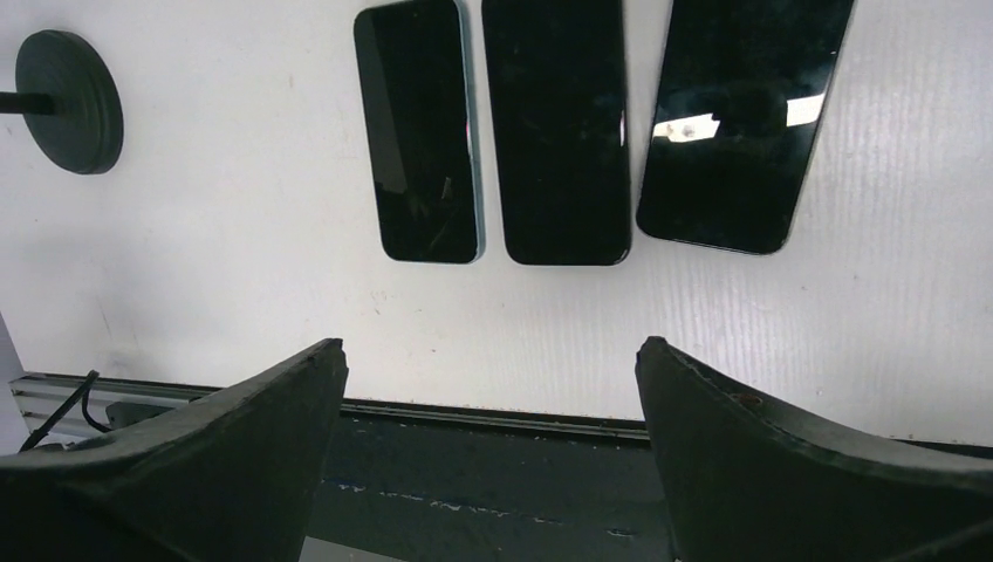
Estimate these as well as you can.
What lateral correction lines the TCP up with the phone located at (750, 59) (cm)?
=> Right 11.2 cm.
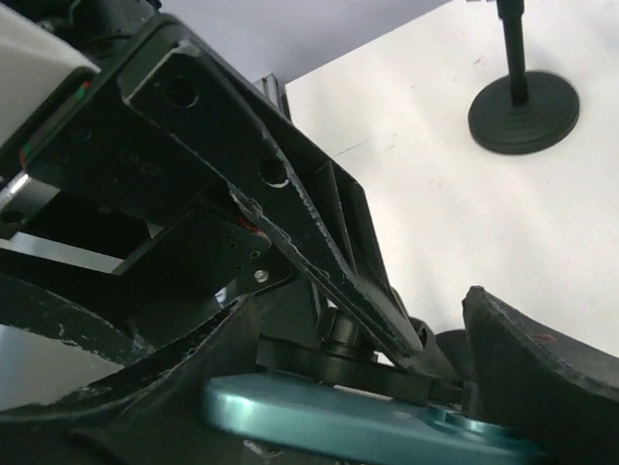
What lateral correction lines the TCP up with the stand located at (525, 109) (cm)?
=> Right 16.0 cm.
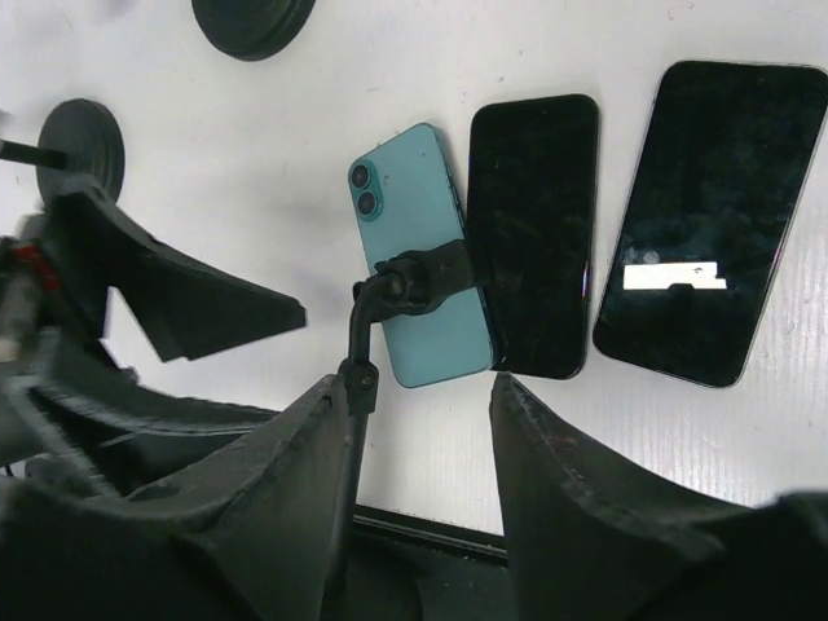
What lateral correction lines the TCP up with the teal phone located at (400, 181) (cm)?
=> Left 1.4 cm.
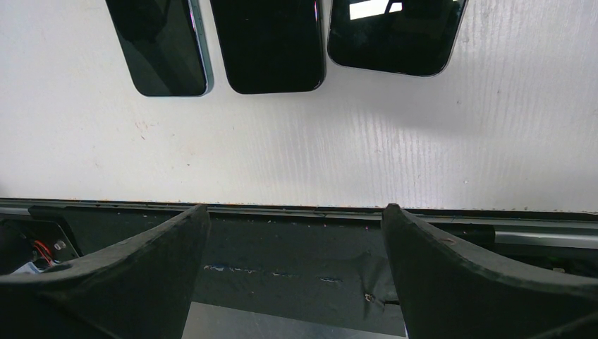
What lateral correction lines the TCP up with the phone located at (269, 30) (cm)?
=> Left 1.8 cm.
